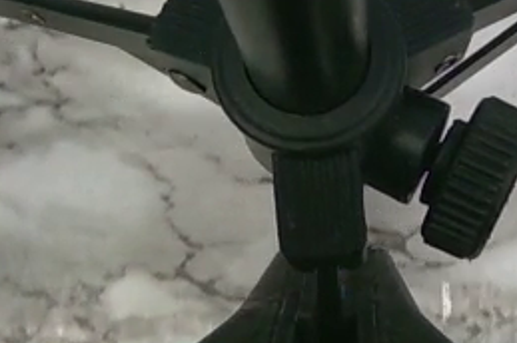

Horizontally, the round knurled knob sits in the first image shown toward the right.
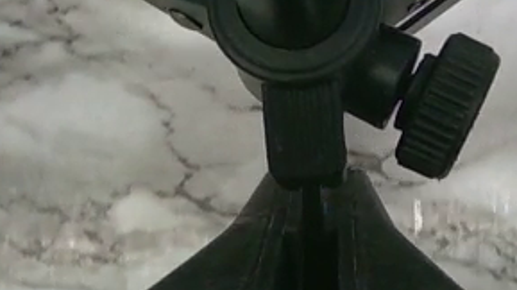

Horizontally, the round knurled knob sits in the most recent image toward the right.
